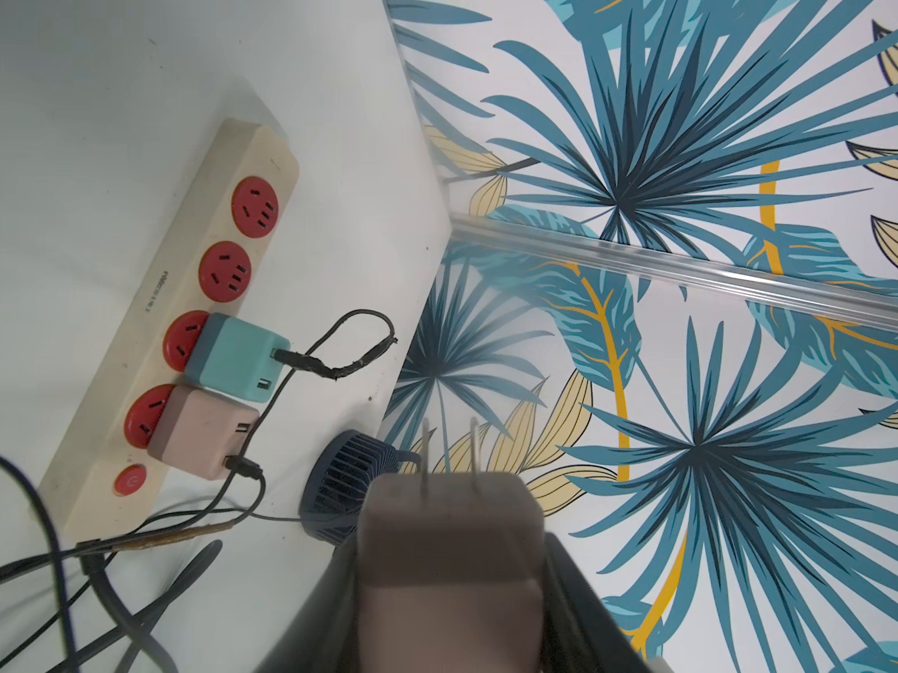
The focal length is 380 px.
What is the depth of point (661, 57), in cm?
36.4
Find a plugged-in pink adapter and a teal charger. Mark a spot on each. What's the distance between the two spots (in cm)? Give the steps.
Plugged-in pink adapter: pixel (205, 424), depth ≈ 21.3 cm
Teal charger: pixel (231, 365), depth ≈ 22.3 cm
Difference across the image ≈ 3.2 cm
Depth difference = 22.3 − 21.3 = 1.0 cm
Total distance = √(difference across the image² + depth difference²) = √(3.2² + 1.0²) = 3.4 cm
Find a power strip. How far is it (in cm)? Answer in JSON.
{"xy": [100, 487], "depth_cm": 20.3}
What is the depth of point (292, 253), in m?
0.334
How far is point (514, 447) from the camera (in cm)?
59.3
